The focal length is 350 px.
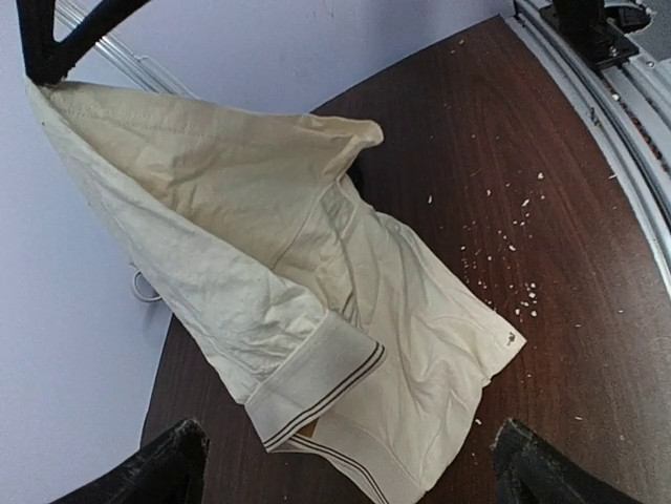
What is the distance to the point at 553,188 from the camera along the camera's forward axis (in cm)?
27.1

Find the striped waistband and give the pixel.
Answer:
(319, 383)

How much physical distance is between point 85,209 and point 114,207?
552mm

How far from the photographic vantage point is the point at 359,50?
1.972 feet

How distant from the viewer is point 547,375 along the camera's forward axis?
0.683ft

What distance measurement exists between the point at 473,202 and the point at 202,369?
41.2 cm

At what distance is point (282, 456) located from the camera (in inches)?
12.12

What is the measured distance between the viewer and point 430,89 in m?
0.461

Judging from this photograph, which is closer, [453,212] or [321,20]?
[453,212]

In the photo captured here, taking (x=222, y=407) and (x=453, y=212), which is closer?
(x=453, y=212)

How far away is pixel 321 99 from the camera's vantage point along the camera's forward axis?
714 millimetres

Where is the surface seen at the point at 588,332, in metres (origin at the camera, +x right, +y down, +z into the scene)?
(0.169, 0.048, 0.203)

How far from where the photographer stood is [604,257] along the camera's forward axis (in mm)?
217

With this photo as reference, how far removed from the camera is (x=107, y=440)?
44.0cm

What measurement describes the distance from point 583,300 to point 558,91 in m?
0.248

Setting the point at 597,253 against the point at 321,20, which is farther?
the point at 321,20

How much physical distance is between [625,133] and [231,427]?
519 mm

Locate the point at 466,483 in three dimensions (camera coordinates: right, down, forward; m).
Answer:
(0.084, 0.153, 0.203)
